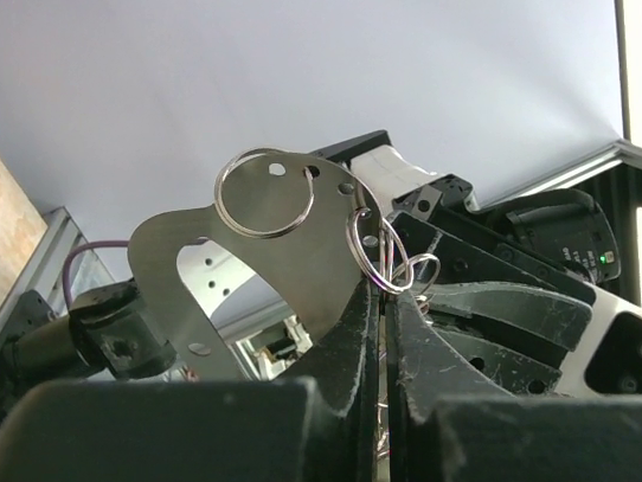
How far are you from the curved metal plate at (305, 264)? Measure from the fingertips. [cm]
3.3 centimetres
